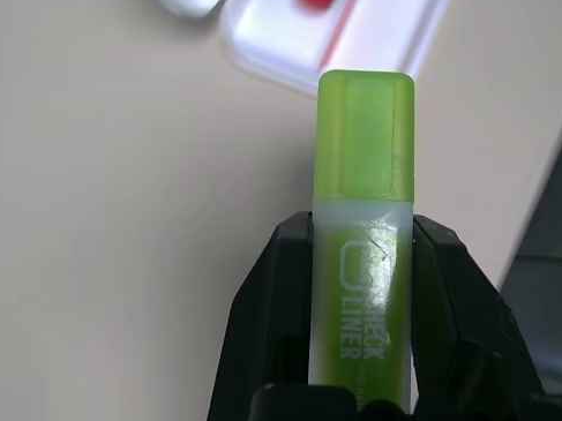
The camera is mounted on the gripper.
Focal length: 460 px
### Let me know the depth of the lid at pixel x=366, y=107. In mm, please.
I'd estimate 106 millimeters.

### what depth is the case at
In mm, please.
The camera is 208 millimeters from the case.

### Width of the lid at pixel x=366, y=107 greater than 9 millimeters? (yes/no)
yes

